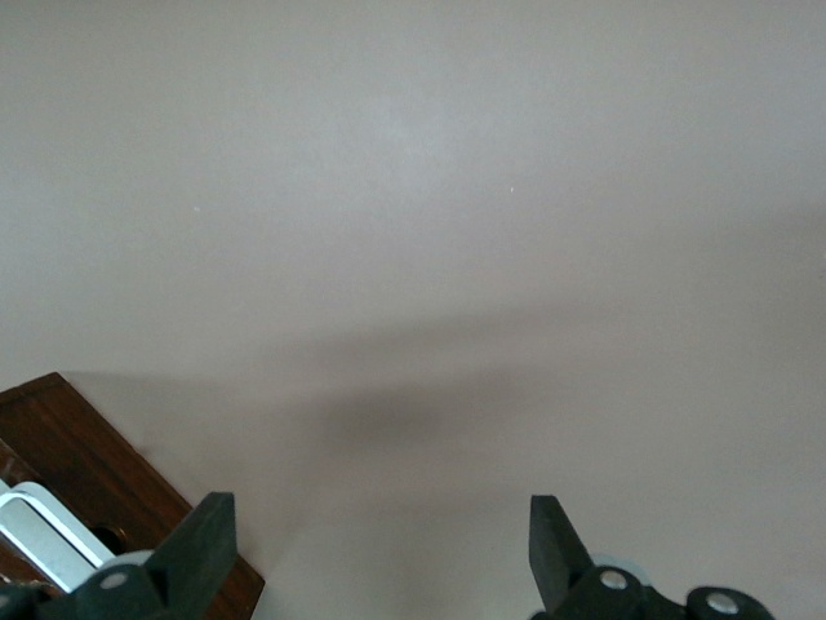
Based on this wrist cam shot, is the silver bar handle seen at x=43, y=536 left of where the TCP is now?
Yes

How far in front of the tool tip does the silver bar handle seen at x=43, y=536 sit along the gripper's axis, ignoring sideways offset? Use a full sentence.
The remaining forward travel before the fingers are even with the silver bar handle seen at x=43, y=536 is 236mm.

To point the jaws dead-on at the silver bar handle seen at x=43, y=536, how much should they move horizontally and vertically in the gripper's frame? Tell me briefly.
Move 304mm left and 175mm down.

